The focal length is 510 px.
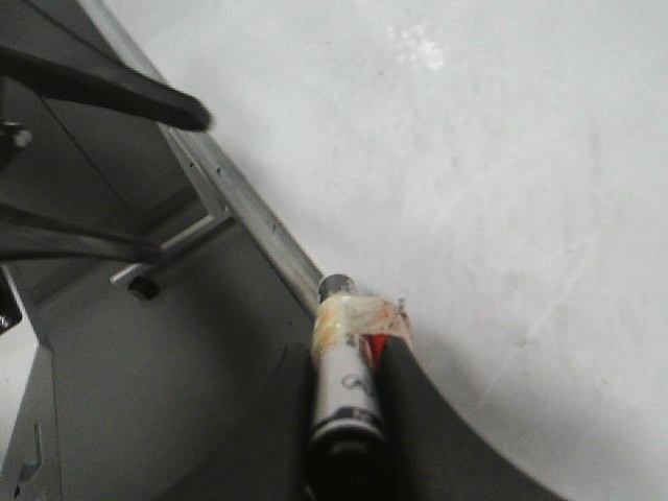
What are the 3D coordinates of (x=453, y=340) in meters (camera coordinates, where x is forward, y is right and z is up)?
(0.231, 0.052, -0.046)

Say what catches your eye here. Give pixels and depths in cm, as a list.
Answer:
- marker [350, 365]: 10.3 cm

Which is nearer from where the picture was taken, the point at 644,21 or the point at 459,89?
the point at 644,21

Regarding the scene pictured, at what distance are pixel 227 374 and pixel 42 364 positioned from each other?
877mm

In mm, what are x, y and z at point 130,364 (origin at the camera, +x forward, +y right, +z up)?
(1328, -534, -323)

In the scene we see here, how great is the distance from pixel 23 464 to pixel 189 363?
2.894 feet

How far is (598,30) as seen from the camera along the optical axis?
0.187 m

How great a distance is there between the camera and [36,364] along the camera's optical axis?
405 millimetres

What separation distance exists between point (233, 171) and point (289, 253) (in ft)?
0.243

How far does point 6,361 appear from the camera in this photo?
40.1 cm

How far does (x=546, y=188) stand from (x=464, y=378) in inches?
3.54

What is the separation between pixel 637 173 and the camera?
182 millimetres

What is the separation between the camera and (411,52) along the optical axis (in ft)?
0.777

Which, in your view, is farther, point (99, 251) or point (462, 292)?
point (462, 292)

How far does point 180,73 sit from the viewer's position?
36.5 cm

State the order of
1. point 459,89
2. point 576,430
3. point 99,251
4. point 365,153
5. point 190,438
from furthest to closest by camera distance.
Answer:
point 190,438, point 365,153, point 459,89, point 576,430, point 99,251

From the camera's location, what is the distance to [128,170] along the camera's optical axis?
1.193m

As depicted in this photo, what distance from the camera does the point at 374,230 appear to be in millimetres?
257
